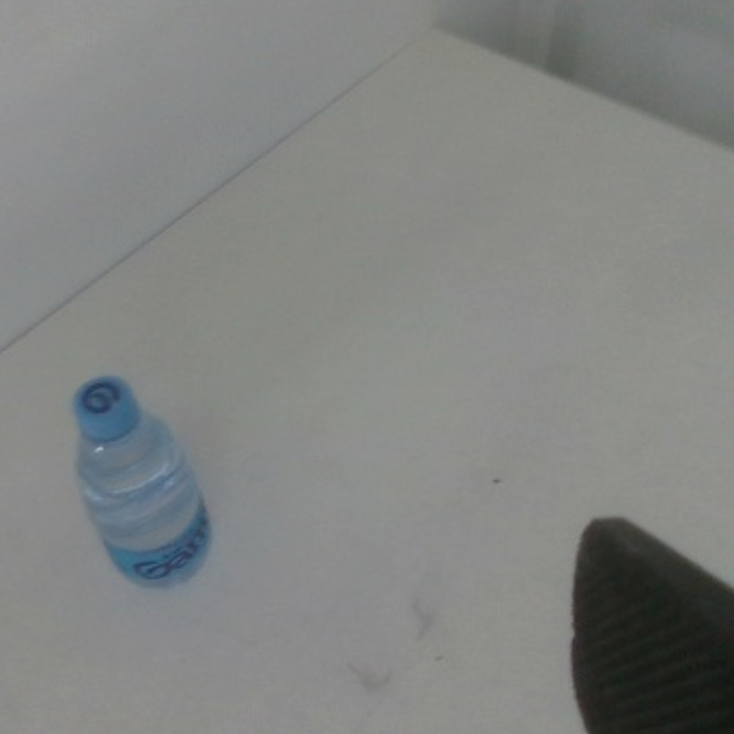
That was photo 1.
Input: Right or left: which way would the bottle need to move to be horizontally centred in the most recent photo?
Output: right
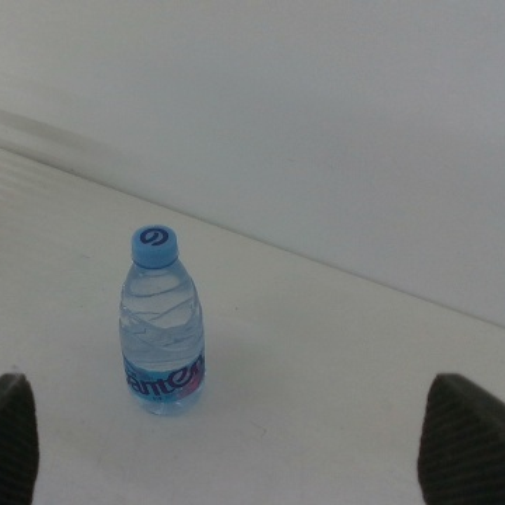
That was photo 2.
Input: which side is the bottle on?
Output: left
